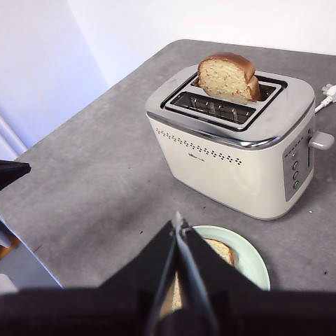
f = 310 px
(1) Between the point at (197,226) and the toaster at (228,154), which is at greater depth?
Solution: The point at (197,226)
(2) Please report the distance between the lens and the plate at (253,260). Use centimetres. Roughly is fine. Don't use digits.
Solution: Forty-seven centimetres
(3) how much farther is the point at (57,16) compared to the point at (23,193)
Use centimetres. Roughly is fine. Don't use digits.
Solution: Sixty-two centimetres
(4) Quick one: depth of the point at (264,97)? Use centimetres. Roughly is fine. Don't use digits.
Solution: Forty-five centimetres
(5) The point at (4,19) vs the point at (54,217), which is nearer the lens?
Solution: The point at (54,217)
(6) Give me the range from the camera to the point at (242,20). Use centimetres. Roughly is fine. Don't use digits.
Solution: Eighty-nine centimetres
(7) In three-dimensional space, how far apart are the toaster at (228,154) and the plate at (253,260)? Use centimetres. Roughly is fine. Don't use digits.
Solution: Seventeen centimetres
